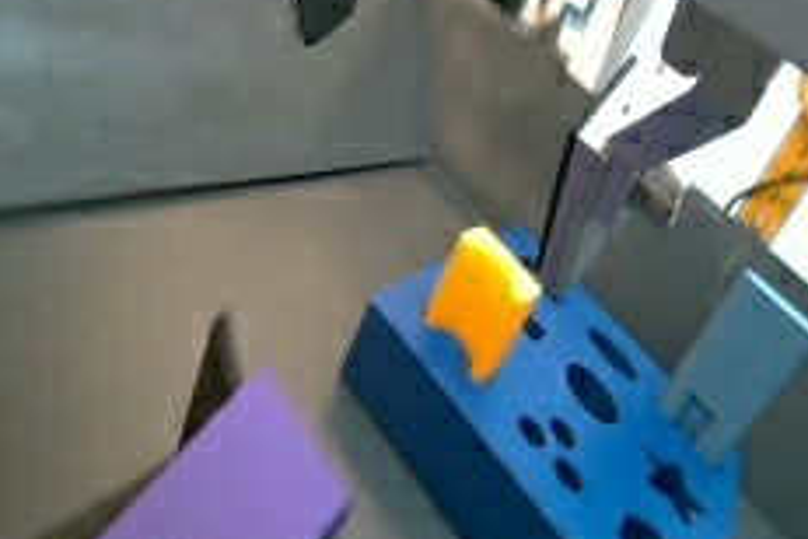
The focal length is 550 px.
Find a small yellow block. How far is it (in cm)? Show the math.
Position in the image: (484, 299)
Endpoints: (443, 282), (519, 326)
Size in pixels = √((519 − 443)² + (326 − 282)²) = 88 px
Actual size ≈ 5.0 cm
Distance = focal length × actual size / size in pixels = 550 × 5.0 / 88 = 31.2 cm
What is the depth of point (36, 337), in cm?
26.8
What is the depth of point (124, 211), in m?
0.352
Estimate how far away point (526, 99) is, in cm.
59.6
